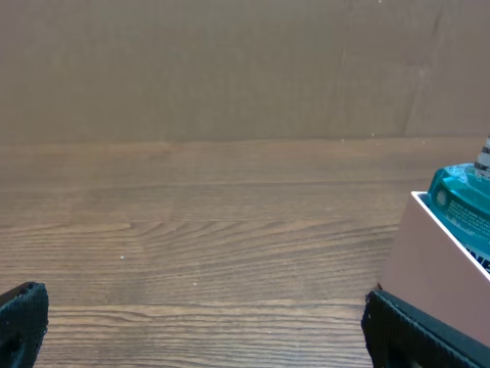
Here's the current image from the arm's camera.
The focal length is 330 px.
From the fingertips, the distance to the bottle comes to 0.21 m.
